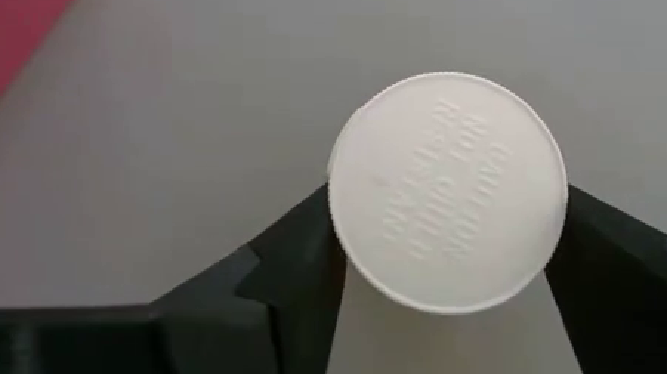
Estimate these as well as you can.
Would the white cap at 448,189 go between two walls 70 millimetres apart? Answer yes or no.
Yes
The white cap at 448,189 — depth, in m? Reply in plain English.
Along the camera's viewing axis, the white cap at 448,189 is 0.092 metres out.
